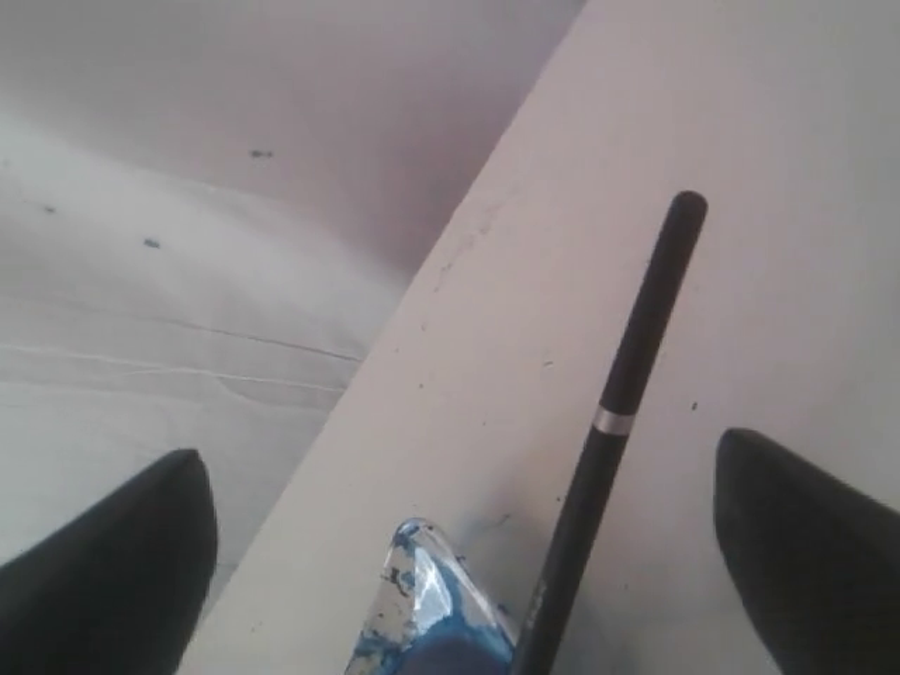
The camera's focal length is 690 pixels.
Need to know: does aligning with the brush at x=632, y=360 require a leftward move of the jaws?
nope

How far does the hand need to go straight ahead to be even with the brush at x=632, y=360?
approximately 4.9 cm

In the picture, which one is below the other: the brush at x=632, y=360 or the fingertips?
the fingertips

